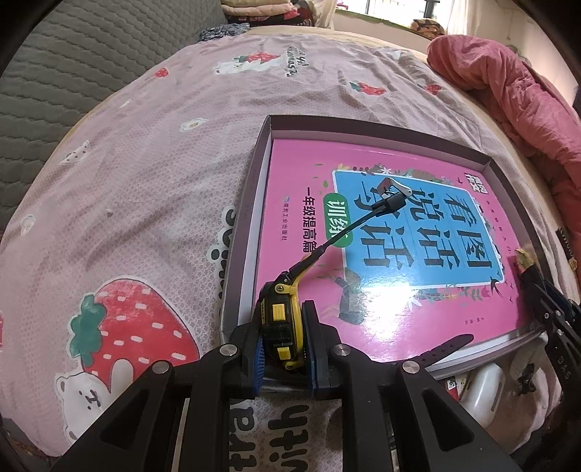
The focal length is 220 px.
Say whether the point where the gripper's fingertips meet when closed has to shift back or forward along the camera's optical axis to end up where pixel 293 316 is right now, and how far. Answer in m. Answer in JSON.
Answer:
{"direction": "back", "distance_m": 0.037}

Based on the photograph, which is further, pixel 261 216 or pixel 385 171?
pixel 385 171

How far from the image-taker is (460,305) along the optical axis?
0.13 meters

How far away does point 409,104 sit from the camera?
30.5cm

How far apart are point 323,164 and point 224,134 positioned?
119 mm

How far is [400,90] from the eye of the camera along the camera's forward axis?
1.085 feet

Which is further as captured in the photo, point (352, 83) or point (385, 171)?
point (352, 83)

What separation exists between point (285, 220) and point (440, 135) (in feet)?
1.04

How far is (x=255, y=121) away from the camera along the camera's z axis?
9.52 inches

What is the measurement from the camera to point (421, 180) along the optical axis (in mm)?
195

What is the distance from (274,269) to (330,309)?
0.04 meters

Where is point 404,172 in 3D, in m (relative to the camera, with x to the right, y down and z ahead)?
(0.121, -0.079, 0.200)

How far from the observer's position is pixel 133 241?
0.15 meters

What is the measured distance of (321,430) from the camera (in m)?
0.10

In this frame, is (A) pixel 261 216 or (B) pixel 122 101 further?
(B) pixel 122 101

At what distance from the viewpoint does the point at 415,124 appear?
27.2 cm

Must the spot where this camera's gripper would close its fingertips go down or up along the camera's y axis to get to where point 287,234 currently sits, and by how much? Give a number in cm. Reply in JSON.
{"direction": "up", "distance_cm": 4.5}

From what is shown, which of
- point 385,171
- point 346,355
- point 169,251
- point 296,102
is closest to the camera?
point 346,355

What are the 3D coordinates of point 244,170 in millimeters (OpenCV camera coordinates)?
(-39, -72, 195)

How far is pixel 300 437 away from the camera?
0.320 ft

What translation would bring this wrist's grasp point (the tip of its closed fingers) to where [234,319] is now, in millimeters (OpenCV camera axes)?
(-27, 2, -20)

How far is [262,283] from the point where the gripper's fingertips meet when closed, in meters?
0.02

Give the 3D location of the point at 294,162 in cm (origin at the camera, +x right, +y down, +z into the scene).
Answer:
(0.7, -8.1, 20.0)

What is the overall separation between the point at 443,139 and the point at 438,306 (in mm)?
201

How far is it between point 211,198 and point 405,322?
0.575 ft

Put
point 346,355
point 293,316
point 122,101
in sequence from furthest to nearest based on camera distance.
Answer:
point 122,101
point 293,316
point 346,355

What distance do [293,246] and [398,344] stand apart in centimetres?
9.7
